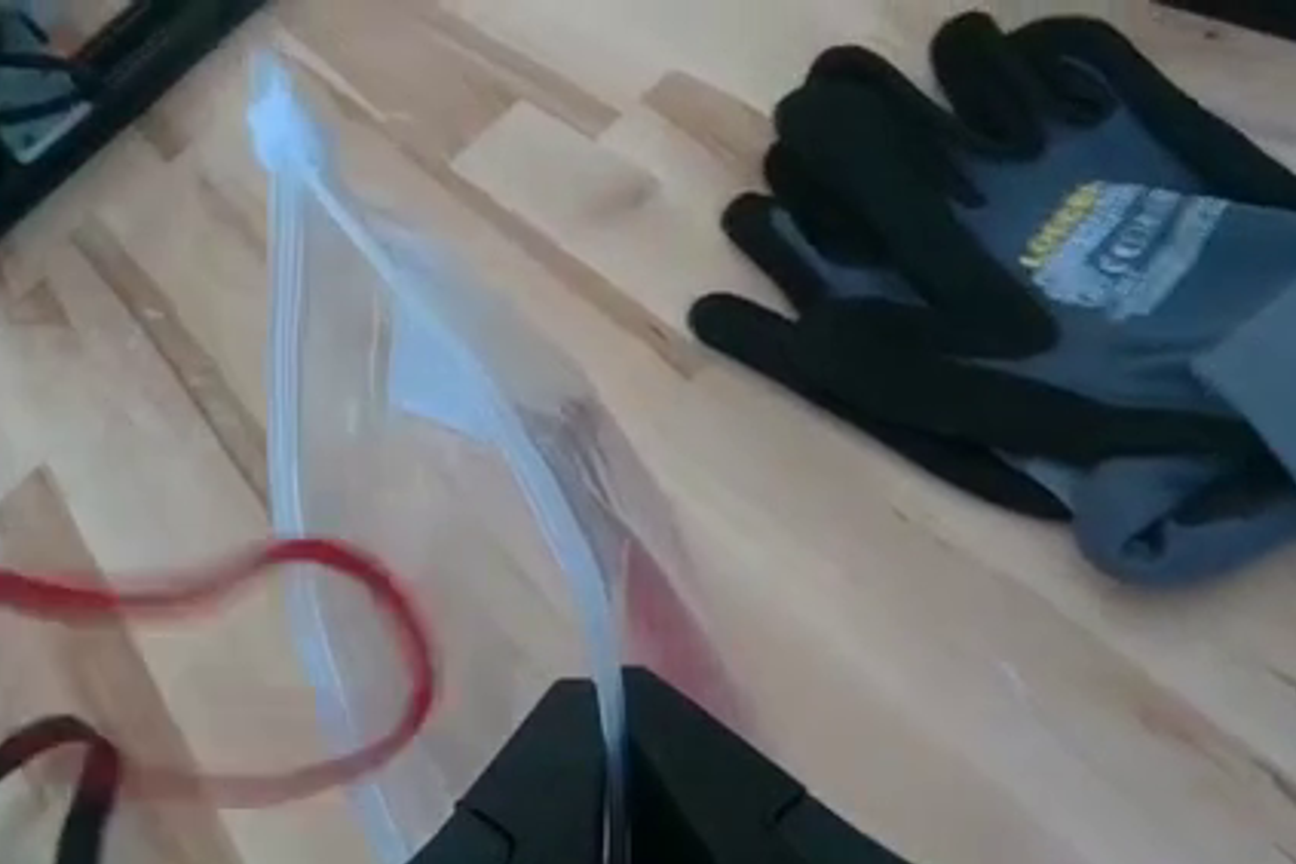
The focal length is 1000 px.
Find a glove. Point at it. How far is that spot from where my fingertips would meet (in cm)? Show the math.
Where the fingertips would meet: at (601, 721), depth ≈ 10.9 cm
Glove: at (997, 356), depth ≈ 27.4 cm
Forward = object depth - fingertip depth = 27.4 - 10.9 = 16.5 cm
Right of the fingertips ≈ 12.6 cm
Down from the fingertips ≈ -7.2 cm
Straight-line distance = √(forward² + right² + down²) = √(16.5² + 12.6² + (-7.2)²) = 22.0 cm
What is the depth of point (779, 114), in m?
0.33
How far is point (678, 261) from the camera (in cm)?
35.3
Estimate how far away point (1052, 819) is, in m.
0.23
